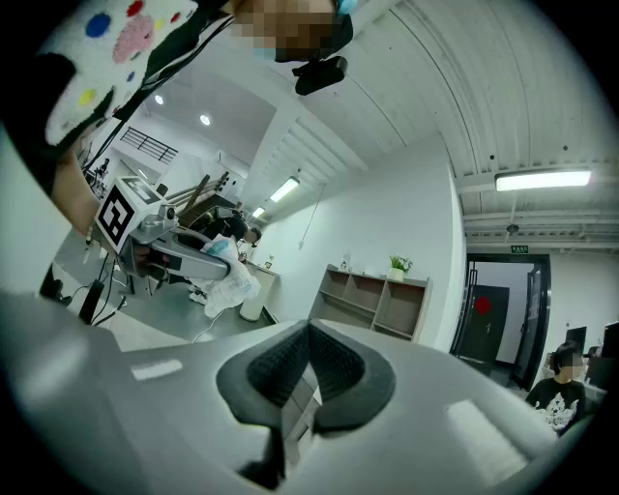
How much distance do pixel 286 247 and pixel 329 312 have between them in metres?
1.679

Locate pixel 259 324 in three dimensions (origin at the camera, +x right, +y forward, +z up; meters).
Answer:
(-0.666, 1.795, -1.050)

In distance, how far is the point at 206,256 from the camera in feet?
0.528

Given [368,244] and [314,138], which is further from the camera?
[314,138]

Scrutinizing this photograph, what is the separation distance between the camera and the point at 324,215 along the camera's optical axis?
6.920 feet

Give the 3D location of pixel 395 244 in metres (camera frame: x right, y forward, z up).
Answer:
(0.678, 1.043, 0.026)

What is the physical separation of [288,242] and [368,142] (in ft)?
6.732

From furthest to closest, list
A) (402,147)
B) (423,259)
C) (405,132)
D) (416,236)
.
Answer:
(402,147) > (405,132) > (416,236) > (423,259)

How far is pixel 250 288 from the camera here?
17.3 centimetres

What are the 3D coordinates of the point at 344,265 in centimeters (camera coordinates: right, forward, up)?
(32.1, 126.3, -16.0)

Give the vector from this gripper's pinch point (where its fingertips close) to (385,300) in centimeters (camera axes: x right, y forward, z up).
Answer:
(50.5, 74.3, -29.0)

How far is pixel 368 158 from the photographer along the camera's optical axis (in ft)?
5.510

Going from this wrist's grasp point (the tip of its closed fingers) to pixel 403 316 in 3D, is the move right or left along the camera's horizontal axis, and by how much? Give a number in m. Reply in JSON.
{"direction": "right", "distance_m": 0.600}

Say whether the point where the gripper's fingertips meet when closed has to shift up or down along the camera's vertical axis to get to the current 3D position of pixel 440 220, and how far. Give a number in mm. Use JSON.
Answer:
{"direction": "up", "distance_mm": 238}

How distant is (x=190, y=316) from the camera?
113.3 centimetres

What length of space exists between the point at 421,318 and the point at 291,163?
107.20 inches

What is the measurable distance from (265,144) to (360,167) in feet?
4.629

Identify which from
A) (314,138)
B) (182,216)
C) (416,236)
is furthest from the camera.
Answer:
(182,216)

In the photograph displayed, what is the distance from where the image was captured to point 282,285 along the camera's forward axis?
7.221 ft

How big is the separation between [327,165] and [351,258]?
1.647 m

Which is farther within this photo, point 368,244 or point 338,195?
point 338,195

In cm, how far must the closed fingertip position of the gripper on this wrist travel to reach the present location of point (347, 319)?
115.2

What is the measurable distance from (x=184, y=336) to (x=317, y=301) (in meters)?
1.186

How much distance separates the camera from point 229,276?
171mm

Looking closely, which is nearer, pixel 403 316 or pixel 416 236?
pixel 403 316

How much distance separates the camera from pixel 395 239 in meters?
1.060

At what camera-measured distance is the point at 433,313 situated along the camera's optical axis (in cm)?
63.6
